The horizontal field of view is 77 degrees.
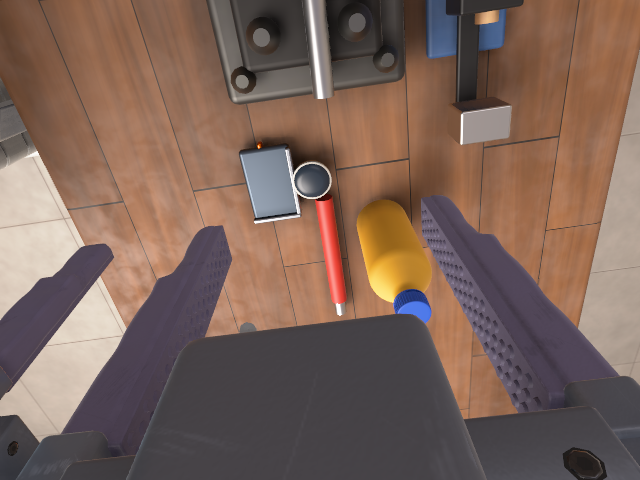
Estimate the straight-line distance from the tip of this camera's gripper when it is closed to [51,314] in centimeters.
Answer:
13.0

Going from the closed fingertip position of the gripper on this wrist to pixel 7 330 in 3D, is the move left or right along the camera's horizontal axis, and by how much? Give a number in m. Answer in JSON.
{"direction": "left", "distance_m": 0.132}

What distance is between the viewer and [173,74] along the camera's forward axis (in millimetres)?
440

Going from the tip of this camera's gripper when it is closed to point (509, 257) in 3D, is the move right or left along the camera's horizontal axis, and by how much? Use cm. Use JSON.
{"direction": "right", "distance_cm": 5.2}

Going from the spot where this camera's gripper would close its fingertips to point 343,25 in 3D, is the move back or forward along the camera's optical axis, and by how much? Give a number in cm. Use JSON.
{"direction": "forward", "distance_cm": 17.1}

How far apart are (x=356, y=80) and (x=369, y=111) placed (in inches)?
2.73

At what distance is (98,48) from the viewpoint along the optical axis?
1.395 ft

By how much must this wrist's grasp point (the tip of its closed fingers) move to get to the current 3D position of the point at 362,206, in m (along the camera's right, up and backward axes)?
(0.053, 0.039, -0.355)

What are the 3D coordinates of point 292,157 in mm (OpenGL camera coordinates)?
(-33, 99, -489)

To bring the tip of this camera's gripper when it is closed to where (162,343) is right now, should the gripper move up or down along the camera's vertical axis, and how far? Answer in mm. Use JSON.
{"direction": "down", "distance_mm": 31}

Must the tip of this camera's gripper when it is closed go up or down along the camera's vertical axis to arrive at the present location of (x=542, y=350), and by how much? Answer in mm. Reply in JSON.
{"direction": "down", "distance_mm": 27}

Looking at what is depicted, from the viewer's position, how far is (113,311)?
162.8 centimetres

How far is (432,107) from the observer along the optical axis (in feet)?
1.525

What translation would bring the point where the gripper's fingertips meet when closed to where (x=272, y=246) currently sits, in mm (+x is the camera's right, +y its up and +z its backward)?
(-66, -13, -380)

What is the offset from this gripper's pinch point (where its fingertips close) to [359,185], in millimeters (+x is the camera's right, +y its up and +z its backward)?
(48, 64, -341)

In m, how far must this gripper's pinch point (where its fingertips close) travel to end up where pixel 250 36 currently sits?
0.246

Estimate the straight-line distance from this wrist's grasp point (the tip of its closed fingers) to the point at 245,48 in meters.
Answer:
0.265

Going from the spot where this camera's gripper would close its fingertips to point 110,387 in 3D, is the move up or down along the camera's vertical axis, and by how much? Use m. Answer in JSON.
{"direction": "down", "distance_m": 0.037}

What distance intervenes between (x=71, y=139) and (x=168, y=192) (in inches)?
4.73

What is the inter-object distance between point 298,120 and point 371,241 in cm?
16.3
